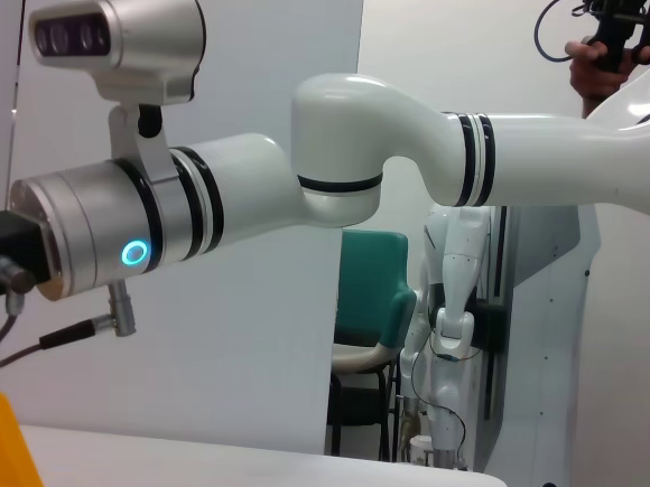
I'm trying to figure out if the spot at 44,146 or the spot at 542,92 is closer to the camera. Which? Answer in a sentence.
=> The spot at 44,146 is closest.
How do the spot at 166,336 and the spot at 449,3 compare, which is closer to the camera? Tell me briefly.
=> Should be the spot at 166,336.
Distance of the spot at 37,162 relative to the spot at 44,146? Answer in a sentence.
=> I'd say 0.8 inches.
